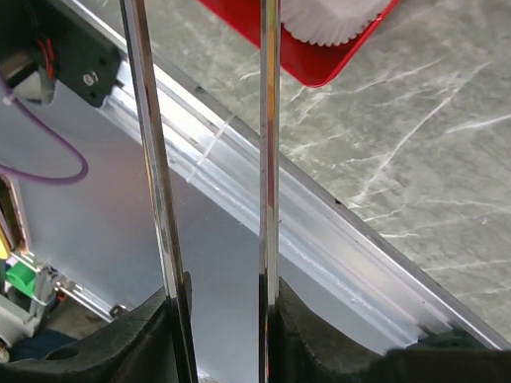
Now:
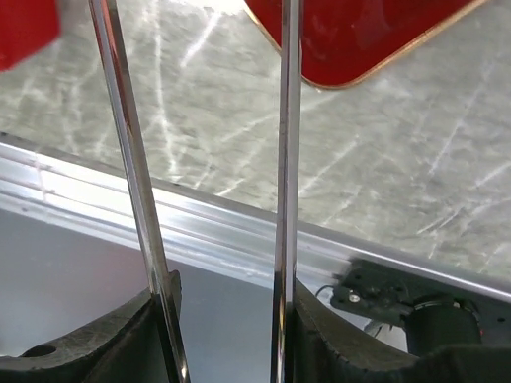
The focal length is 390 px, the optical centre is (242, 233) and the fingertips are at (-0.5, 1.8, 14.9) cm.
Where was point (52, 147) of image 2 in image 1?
[242, 121]
